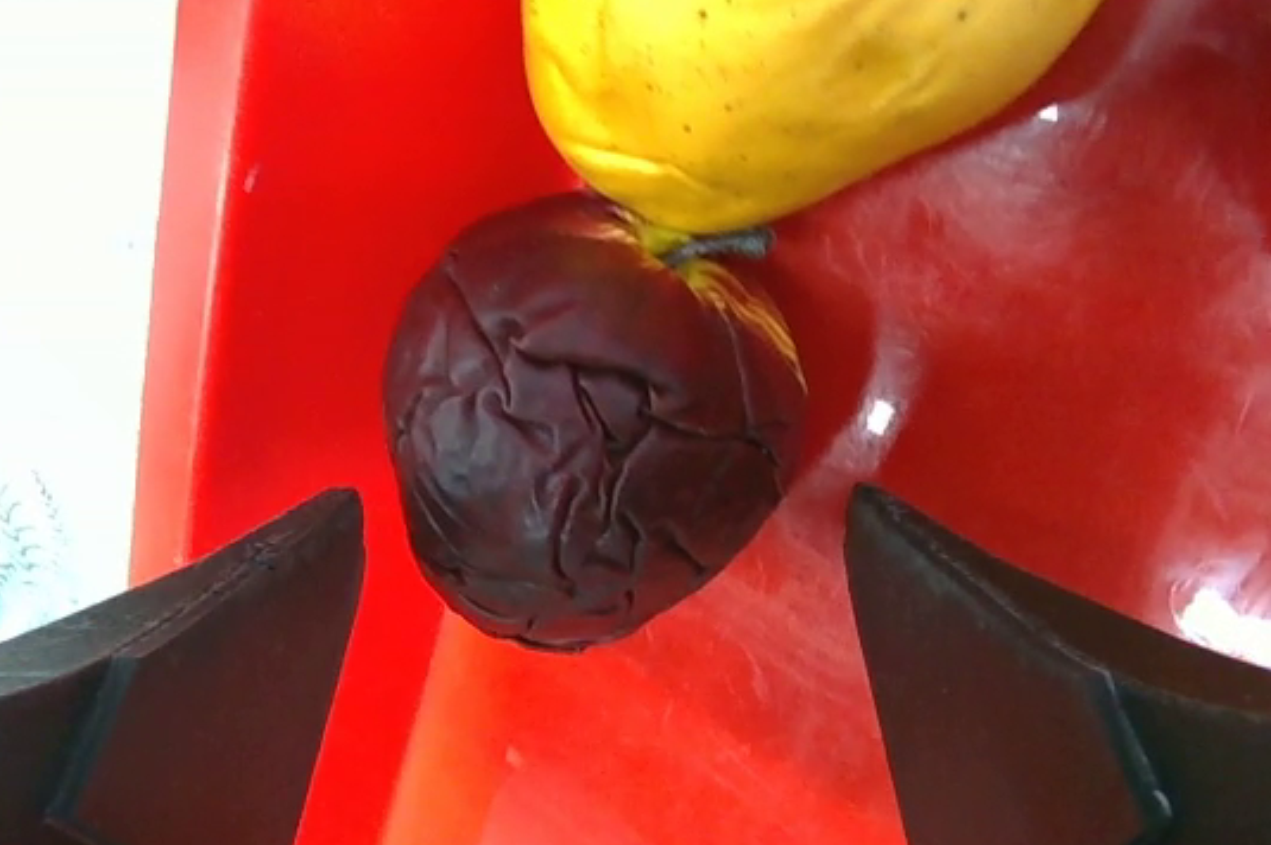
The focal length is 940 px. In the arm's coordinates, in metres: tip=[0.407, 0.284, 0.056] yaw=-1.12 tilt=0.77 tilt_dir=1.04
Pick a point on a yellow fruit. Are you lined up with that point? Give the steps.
Yellow fruit: at (778, 3)
Where the gripper would land if lowered straight down: (602, 512)
Gap right in the picture ≈ 0.034 m
Gap up in the picture ≈ 0.070 m
Picture right, in the arm's axes = (cos(yaw), sin(yaw)) = (cos(-1.12), sin(-1.12)) = (0.436, -0.900)
Picture up, in the arm's axes = (-sin(yaw), cos(yaw)) = (0.900, 0.436)
Move = gap right * picture right + gap up * picture up = 0.034 * (0.436, -0.900) + 0.070 * (0.900, 0.436) = (0.078, 0.000) m
Target = tip + move = (0.407, 0.284) + (0.078, 0.000) = (0.485, 0.284) m
Length of the move = sqrt(0.078^2 + 0.000^2) = 0.078 m
Lined up (within 0.02 m)? 0.078 >= 0.02, so no
